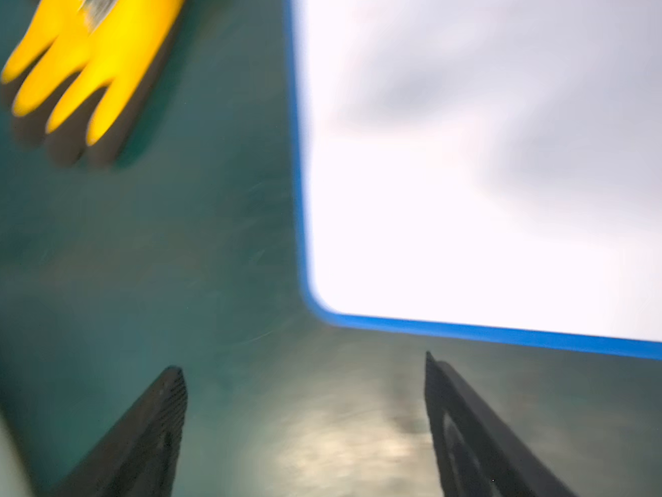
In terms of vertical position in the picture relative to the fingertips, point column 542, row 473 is further down.
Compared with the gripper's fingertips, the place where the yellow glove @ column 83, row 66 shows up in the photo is higher.
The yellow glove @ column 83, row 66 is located 221 mm from the end effector's fingertips.
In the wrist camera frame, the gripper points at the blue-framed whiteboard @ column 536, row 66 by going up.
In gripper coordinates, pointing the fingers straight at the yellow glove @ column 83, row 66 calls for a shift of 137 mm left and 61 mm up.
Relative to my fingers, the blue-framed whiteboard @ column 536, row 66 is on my right.
